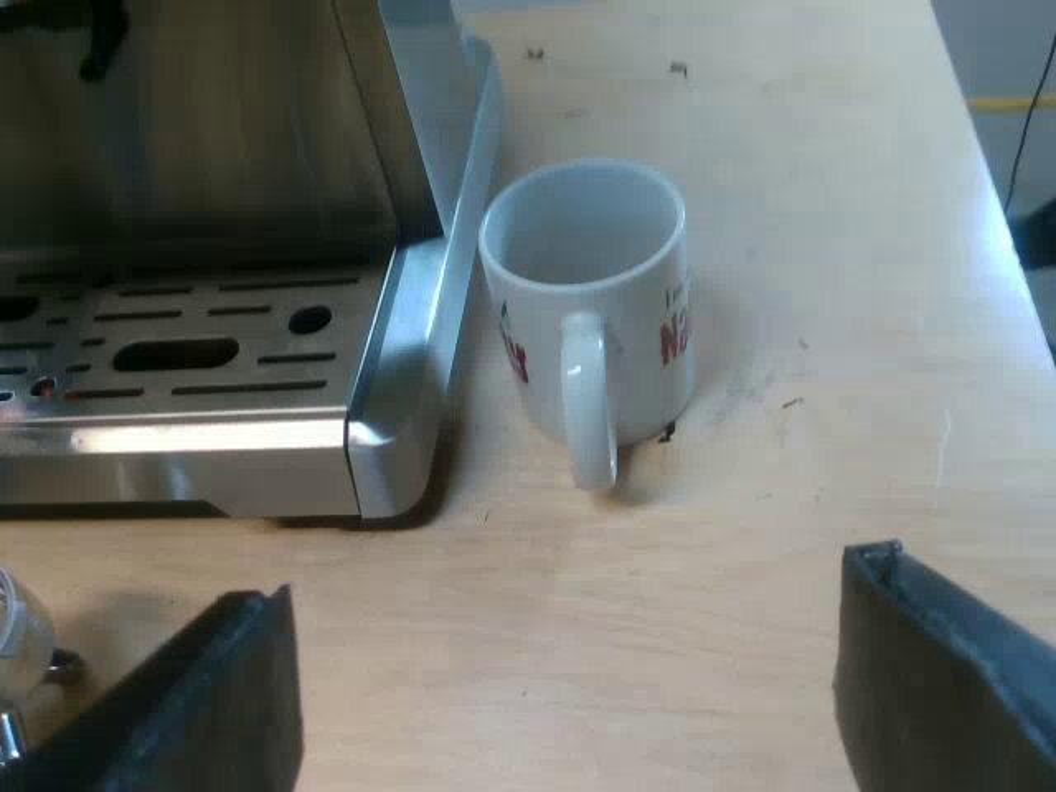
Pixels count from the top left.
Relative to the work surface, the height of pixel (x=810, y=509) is 0.0 centimetres.
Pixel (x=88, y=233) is 6.6 centimetres above the work surface.
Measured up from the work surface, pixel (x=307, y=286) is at 5.7 centimetres.
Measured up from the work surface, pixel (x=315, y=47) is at 14.5 centimetres.
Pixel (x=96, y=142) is 11.3 centimetres above the work surface.
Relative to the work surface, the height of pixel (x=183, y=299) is 5.7 centimetres.
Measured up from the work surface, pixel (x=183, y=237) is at 6.0 centimetres.
